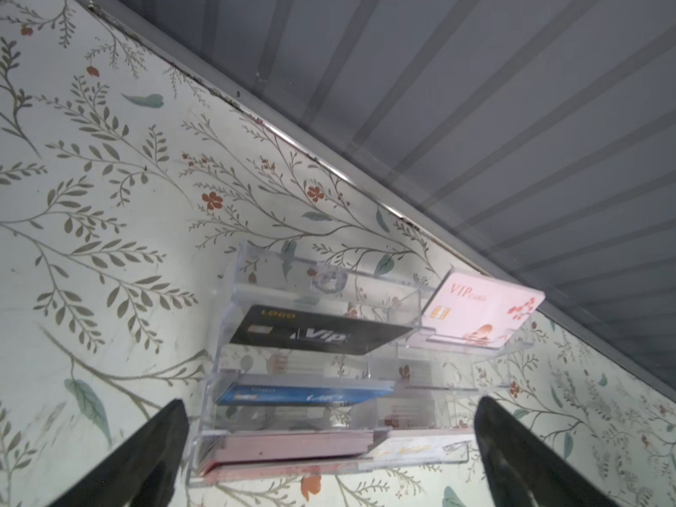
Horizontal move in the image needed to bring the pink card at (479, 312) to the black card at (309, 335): left.
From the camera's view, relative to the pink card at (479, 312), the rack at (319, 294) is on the left.
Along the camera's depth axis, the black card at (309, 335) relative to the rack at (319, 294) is closer.
